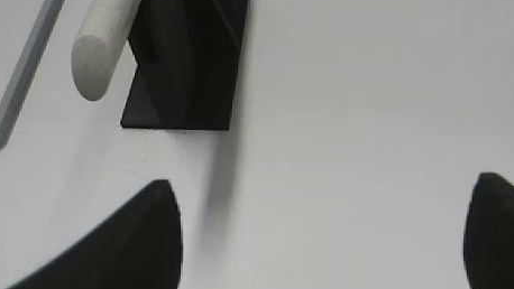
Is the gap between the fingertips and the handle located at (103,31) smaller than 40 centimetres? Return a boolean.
True
